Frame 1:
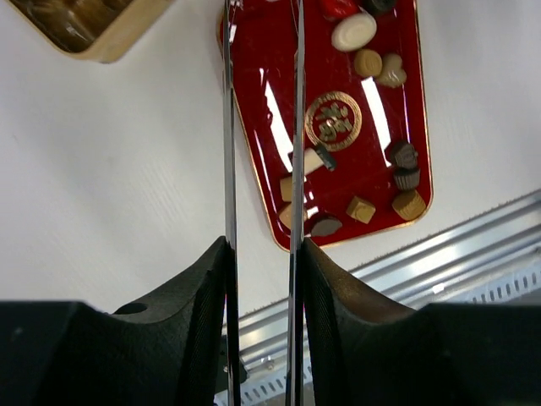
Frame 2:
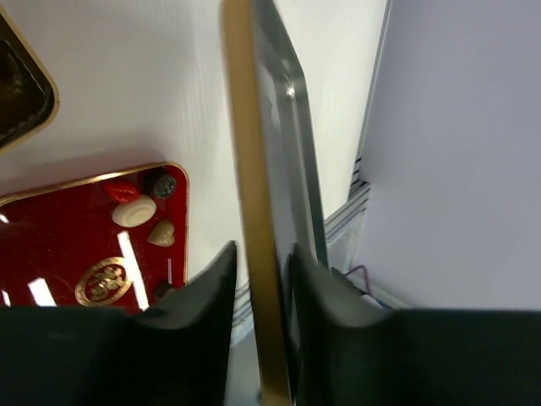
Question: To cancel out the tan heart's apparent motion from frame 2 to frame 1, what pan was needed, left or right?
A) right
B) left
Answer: A) right

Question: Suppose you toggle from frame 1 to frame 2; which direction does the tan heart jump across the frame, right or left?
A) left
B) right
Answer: A) left

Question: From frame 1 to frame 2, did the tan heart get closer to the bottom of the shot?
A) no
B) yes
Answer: B) yes

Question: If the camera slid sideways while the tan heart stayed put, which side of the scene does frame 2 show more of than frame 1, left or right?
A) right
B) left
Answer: A) right

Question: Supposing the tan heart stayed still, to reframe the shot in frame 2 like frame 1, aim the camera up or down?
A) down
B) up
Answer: A) down

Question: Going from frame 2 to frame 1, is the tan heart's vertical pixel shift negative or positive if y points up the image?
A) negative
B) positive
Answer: B) positive

